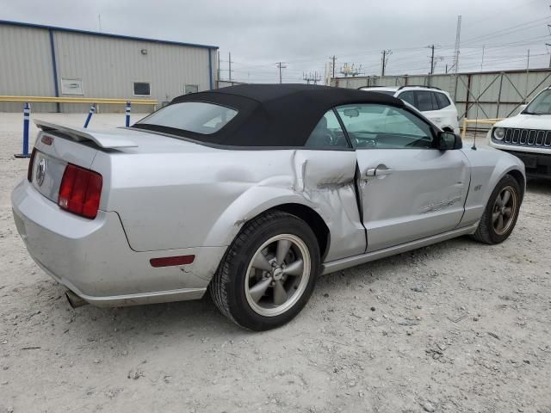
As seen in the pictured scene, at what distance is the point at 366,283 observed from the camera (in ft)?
11.6

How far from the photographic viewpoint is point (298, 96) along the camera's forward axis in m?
3.05

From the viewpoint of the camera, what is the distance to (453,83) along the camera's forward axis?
20.8 m

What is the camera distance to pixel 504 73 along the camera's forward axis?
19.1 m

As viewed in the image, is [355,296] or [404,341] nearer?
[404,341]

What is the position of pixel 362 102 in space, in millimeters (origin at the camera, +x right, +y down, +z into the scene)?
(640, -768, 3354)

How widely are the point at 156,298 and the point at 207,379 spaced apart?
0.50 meters

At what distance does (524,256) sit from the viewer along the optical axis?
423 centimetres

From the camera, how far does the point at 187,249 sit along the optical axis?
2.37 meters

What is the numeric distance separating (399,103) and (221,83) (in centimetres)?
2740

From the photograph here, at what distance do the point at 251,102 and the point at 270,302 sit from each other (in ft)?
4.18

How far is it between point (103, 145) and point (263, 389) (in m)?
1.43

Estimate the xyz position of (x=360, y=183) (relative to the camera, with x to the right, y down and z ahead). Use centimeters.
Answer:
(58, -16, 309)

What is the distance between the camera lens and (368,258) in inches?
131

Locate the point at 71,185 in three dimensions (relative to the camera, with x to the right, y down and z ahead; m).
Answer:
(-1.04, -0.11, 2.32)

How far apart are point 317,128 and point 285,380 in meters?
1.58

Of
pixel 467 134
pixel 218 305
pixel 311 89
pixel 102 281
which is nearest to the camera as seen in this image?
pixel 102 281

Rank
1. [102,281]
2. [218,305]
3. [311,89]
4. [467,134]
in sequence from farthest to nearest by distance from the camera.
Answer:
[467,134]
[311,89]
[218,305]
[102,281]

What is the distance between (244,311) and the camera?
8.59 feet

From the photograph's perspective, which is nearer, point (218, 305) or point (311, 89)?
point (218, 305)

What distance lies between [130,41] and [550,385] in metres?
27.1

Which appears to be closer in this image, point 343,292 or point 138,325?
point 138,325

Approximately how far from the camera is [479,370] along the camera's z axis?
2.46 m
